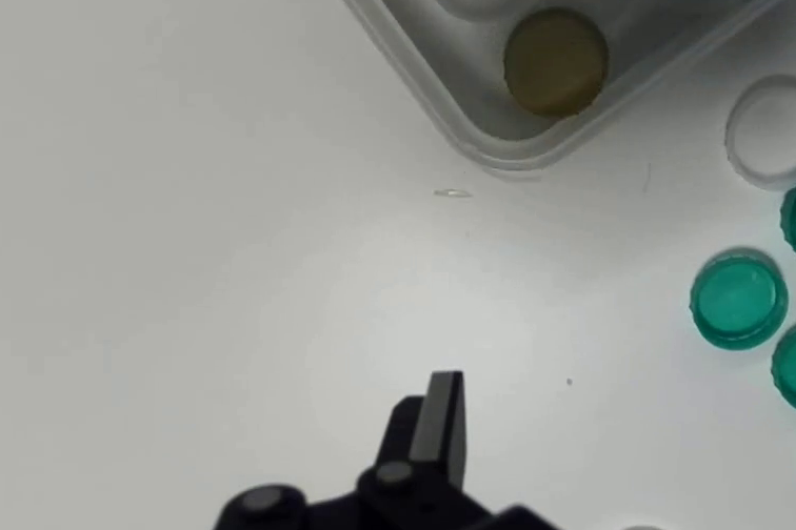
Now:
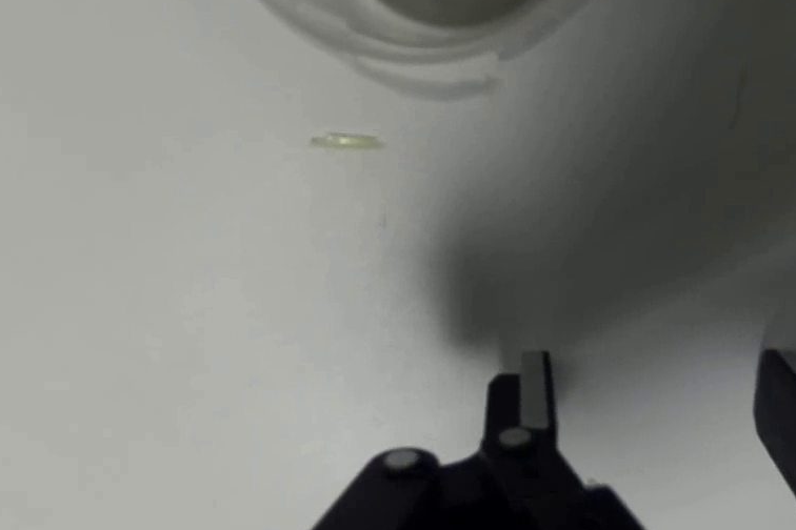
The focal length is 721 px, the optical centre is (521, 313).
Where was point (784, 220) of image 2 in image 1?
[670, 241]
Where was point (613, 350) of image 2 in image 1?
[583, 306]
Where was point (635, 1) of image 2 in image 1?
[599, 134]
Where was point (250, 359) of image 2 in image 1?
[391, 305]
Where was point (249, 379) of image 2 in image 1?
[389, 316]
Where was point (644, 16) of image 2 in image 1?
[603, 141]
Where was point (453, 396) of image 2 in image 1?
[498, 329]
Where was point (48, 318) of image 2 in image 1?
[285, 279]
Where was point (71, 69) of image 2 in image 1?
[320, 153]
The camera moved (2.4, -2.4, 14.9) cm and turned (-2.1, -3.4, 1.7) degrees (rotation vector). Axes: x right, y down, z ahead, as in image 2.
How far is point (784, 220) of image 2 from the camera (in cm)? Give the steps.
In image 1: (670, 241)
Lens distortion: small
Without the rotation = (670, 241) rotated by (2.1, 3.4, -1.7) degrees = (713, 208)
Disparity in x = 713 − 784 = -71 px
Pixels from centre = 713 − 521 = 192 px
Depth = (focal length × move right − pixels from centre × move ahead) / disparity = (721 × 2.4 − 192 × 14.9) / (-71) = (1730.4 − 2860.8) / (-71) = -1130.4 / (-71) = 15.9 cm
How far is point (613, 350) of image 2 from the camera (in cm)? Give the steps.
In image 1: (583, 306)
Lens distortion: small
Without the rotation = (583, 306) rotated by (2.1, 3.4, -1.7) degrees = (626, 277)
Disparity in y = 277 − 350 = -73 px
Pixels from centre = 277 − 313 = -36 px
Depth = (focal length × move down − pixels from centre × move ahead) / disparity = (721 × (-2.4) − (-36) × 14.9) / (-73) = (-1730.4 − (-536.4)) / (-73) = -1194 / (-73) = 16.4 cm
